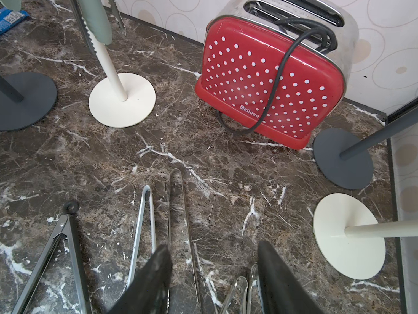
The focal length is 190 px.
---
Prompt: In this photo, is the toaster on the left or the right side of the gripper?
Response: Right

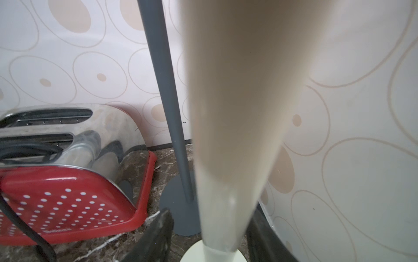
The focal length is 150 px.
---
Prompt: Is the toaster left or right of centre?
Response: Left

